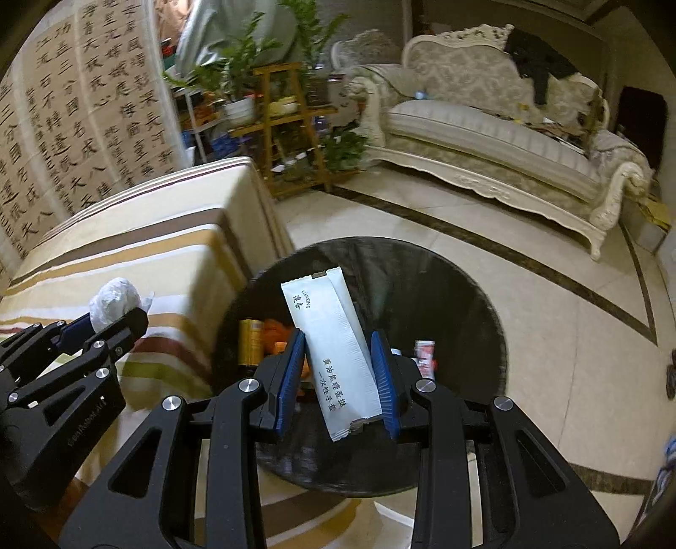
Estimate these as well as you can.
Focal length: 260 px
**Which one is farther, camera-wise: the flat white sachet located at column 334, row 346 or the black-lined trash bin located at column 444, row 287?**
The black-lined trash bin, I'd say.

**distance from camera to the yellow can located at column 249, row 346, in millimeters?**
Looks like 239 mm.

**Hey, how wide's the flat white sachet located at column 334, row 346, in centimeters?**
That'd be about 2.7 cm.

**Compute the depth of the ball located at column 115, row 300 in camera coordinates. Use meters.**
That's 0.108 m.

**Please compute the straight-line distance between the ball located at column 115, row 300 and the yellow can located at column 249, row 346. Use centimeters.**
About 14.8 cm, straight-line.

